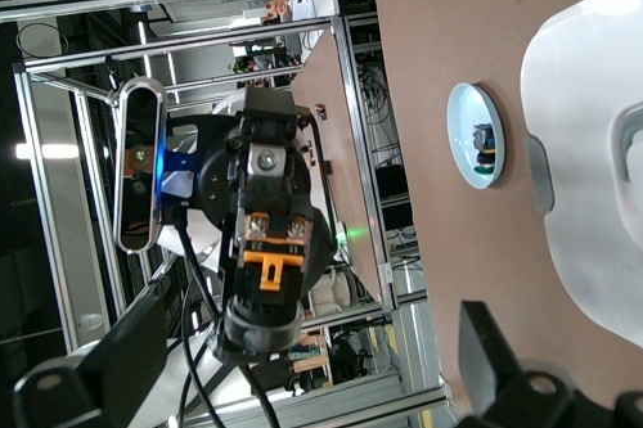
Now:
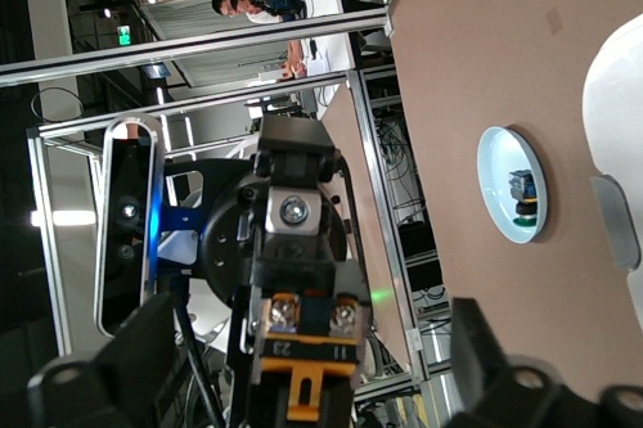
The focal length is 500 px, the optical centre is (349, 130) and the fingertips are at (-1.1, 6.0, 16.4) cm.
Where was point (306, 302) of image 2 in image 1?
[273, 218]
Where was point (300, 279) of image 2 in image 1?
[269, 204]
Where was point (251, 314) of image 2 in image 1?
[236, 232]
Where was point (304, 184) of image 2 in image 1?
[274, 141]
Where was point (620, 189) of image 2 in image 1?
[543, 148]
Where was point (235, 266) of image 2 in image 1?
[225, 199]
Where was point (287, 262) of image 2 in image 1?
[261, 193]
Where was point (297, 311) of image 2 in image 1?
[267, 223]
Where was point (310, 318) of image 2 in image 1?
[275, 227]
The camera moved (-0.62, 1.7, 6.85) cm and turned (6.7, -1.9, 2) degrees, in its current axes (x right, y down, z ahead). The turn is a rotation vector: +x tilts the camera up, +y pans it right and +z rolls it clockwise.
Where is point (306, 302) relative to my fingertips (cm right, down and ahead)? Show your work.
In image 1: (273, 218)
Lens distortion: too large to triangulate
Depth ≈ 18.9 cm
Right of the camera = (x - centre x) · depth / focal length = (306 - 349) · 18.9 / 500 = -1.6 cm
Down from the camera = (y - centre y) · depth / focal length = (302 - 130) · 18.9 / 500 = 6.5 cm
From the fingertips = (right, down, depth) - fingertips = (-1.6, 6.5, 18.9) - (-1.1, 6.0, 16.4) = (-0.5, 0.5, 2.5) cm
Is that point where the fingertips would close? no
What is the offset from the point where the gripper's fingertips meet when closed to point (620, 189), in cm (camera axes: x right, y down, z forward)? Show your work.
In image 1: (543, 148)
Lens distortion: small
With the camera's turn undone = (543, 148) rotated by (-6.7, 1.9, -2) degrees = (566, 200)
Shift in x = 566 - 620 = -54 px
Pixels from centre = 566 - 349 = 217 px
Depth = (focal length · move right - pixels from centre · move ahead) / shift = (500 · (-0.62) - 217 · 6.85) / (-54) = (-310 - 1486.45) / (-54) = -1796.45 / (-54) = 33.3 cm
Right of the camera ≈ 18.3 cm
Down from the camera ≈ 4.0 cm
From the fingertips = (right, down, depth) - fingertips = (18.3, 4.0, 33.3) - (-1.1, 6.0, 16.4) = (19.4, -2.0, 16.9) cm
Is that point where the fingertips would close? no
